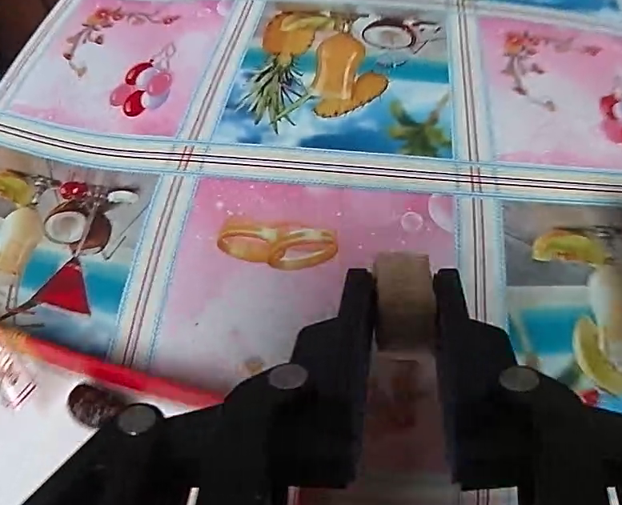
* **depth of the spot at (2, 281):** 21.2 cm.
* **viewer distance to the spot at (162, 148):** 24.8 cm.
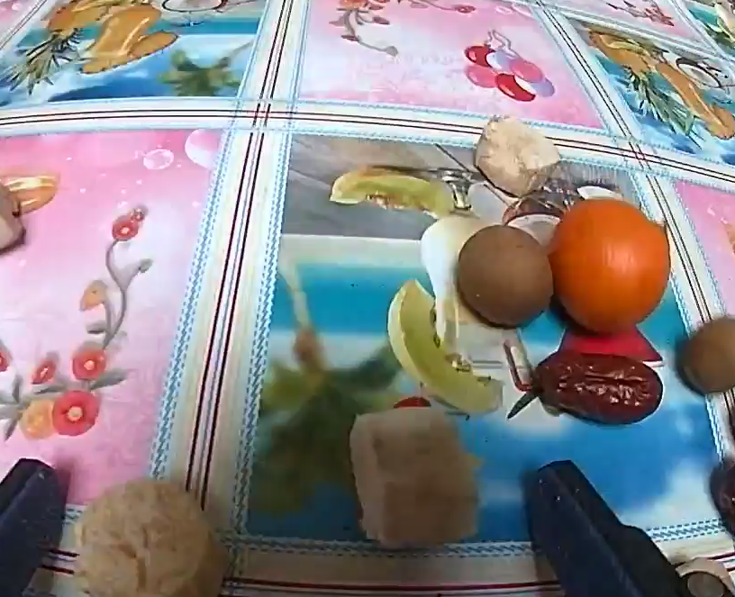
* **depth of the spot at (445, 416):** 12.2 cm.
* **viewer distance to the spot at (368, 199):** 16.2 cm.
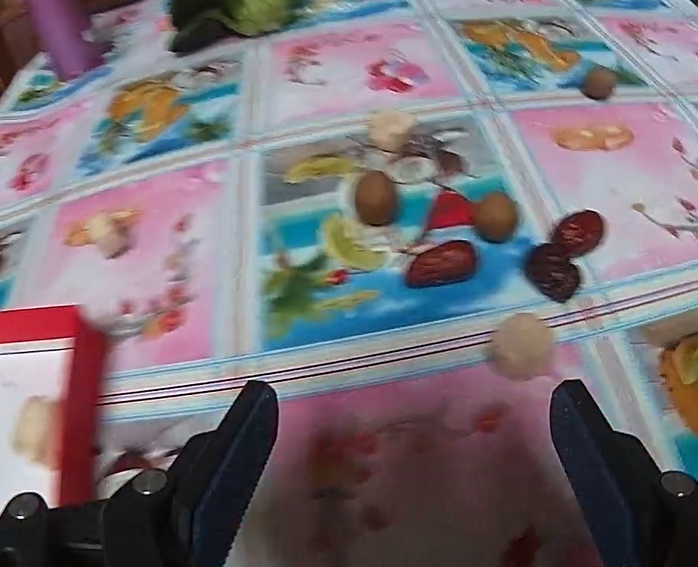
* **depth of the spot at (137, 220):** 24.4 cm.
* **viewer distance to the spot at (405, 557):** 13.3 cm.
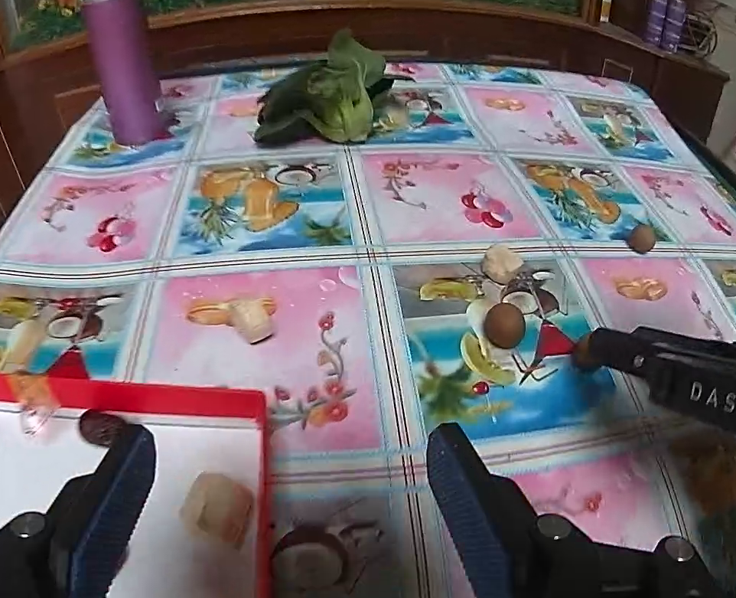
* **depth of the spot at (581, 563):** 6.7 cm.
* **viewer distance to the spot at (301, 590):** 16.5 cm.
